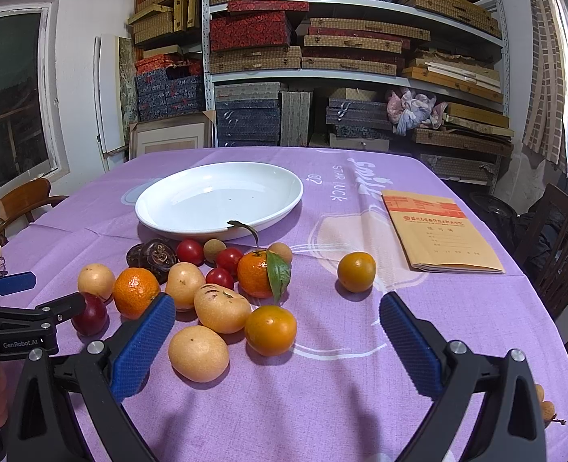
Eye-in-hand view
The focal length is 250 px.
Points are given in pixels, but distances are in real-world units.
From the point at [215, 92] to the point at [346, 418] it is 157.2 centimetres.
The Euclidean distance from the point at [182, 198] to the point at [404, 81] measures 132.5 centimetres.
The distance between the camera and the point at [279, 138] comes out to 140.1 centimetres.
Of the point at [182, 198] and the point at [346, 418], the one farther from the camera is the point at [182, 198].
